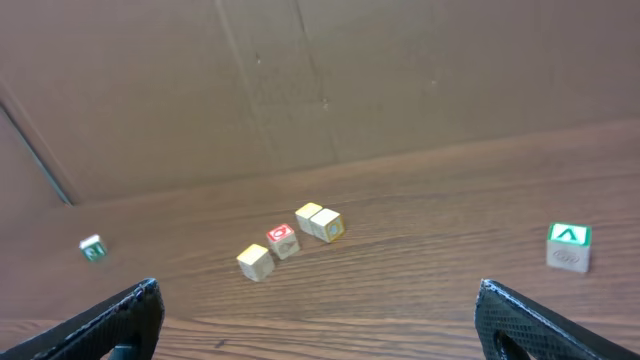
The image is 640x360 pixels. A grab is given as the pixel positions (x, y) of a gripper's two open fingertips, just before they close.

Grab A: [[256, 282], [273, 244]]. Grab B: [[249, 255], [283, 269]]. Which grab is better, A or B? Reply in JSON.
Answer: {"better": "B", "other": "blocked"}

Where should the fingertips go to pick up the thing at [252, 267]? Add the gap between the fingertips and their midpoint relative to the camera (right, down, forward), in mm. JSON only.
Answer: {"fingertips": [[234, 266], [282, 273]], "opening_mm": 78, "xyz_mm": [-74, 114, 402]}

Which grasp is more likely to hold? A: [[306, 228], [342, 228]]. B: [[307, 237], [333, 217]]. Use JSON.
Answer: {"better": "B", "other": "too_narrow"}

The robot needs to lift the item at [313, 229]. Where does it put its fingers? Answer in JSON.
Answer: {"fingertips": [[318, 243], [349, 222]]}

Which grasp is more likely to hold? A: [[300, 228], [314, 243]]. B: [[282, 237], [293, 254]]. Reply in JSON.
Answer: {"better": "B", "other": "misses"}

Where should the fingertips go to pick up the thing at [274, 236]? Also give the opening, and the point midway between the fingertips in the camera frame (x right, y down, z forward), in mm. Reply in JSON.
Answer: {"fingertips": [[264, 242], [308, 252]], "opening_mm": 79, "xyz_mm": [-42, 91, 428]}

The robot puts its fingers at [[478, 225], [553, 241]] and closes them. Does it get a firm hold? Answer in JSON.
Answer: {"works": false, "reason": "finger_hits_object"}

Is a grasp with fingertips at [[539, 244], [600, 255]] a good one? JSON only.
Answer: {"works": true}

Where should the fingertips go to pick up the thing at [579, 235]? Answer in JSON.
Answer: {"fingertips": [[534, 248], [606, 263]]}

